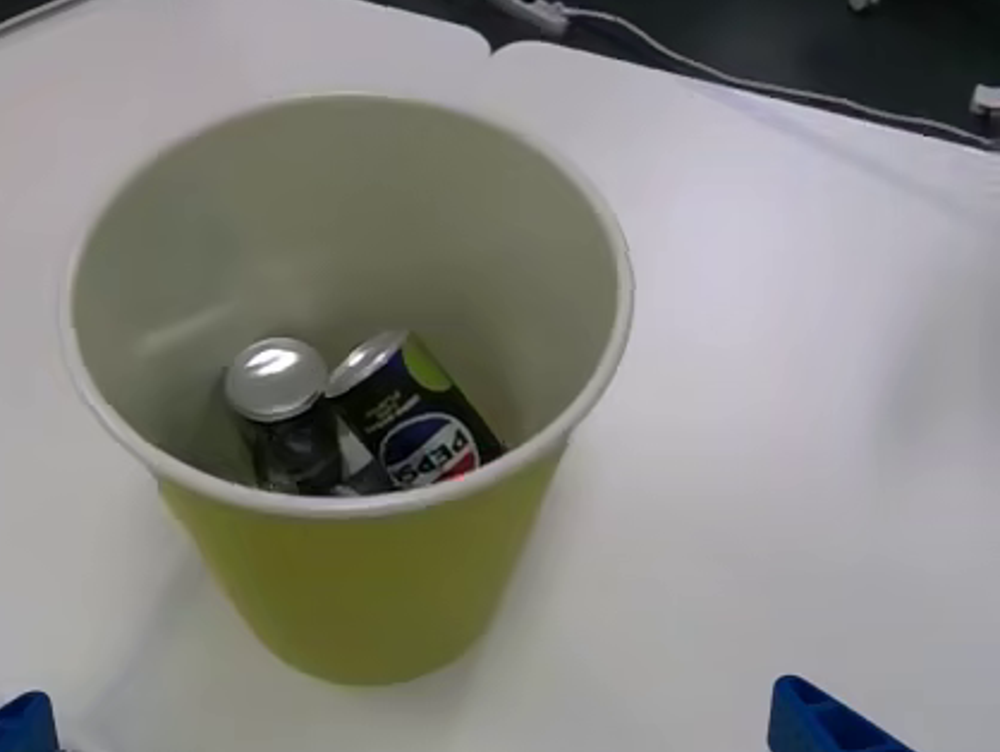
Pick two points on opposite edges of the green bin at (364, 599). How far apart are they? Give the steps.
Actual size: about 21.9 cm
Edges: (214, 576), (449, 107)
Apparent size = sqrt((449 - 214)^2 + (576 - 107)^2) = 525 px
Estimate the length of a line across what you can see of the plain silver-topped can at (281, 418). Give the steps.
Actual size: about 4.6 cm
Edges: (240, 427), (331, 408)
Apparent size = sqrt((331 - 240)^2 + (427 - 408)^2) = 93 px
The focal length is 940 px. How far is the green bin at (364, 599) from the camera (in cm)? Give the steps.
Distance = focal length * actual size / apparent size = 940 * 21.9 / 525 = 39.2 cm
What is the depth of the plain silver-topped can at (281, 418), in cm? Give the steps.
Distance = focal length * actual size / apparent size = 940 * 4.6 / 93 = 46.5 cm
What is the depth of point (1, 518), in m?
0.546
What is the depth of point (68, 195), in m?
0.698
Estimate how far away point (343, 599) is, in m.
0.362
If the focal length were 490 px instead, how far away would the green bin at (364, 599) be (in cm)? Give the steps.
Distance = focal length * actual size / apparent size = 490 * 21.9 / 525 = 20.4 cm
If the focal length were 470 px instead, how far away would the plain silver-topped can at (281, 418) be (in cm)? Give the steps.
Distance = focal length * actual size / apparent size = 470 * 4.6 / 93 = 23.2 cm
